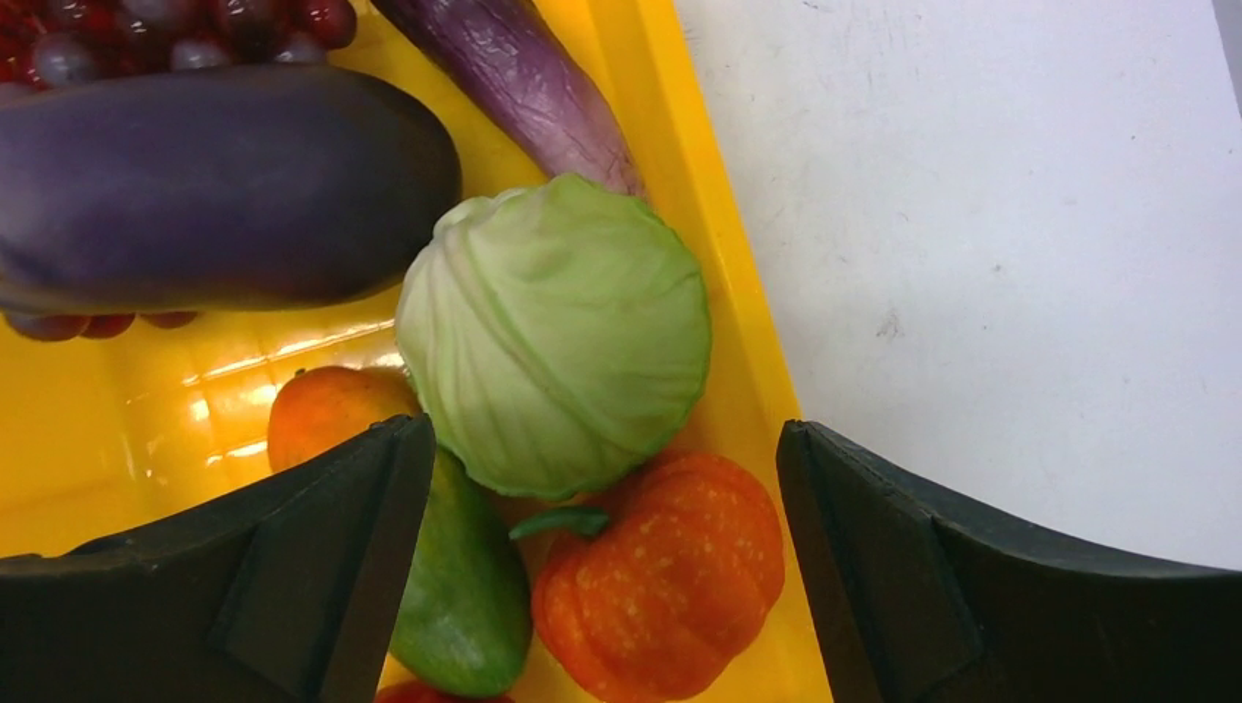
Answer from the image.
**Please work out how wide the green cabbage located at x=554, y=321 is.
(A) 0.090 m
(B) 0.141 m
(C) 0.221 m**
(A)

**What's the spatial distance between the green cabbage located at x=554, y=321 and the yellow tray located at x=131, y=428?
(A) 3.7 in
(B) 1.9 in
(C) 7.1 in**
(C)

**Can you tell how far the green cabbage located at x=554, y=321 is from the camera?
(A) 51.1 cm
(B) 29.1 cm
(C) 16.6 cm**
(C)

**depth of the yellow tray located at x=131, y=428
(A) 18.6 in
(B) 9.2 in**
(B)

